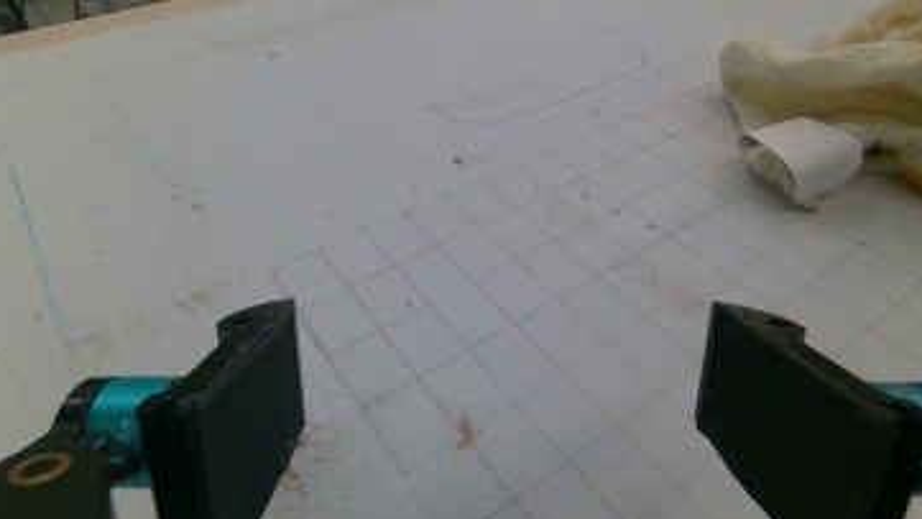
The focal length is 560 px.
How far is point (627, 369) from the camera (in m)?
0.178
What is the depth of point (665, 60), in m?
0.325
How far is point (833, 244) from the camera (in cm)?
21.9
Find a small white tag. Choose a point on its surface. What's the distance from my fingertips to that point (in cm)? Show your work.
Where the fingertips would meet: at (494, 343), depth ~ 11.4 cm
Small white tag: at (818, 149), depth ~ 23.2 cm
Ahead = object depth - fingertip depth = 23.2 - 11.4 = 11.8 cm
Right of the fingertips ~ 14.7 cm
Down from the fingertips ~ -7.4 cm
Straight-line distance = sqrt(ahead**2 + right**2 + down**2) = sqrt(11.8**2 + 14.7**2 + (-7.4)**2) = 20.3 cm
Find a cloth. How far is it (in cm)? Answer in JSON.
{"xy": [892, 77], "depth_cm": 22.9}
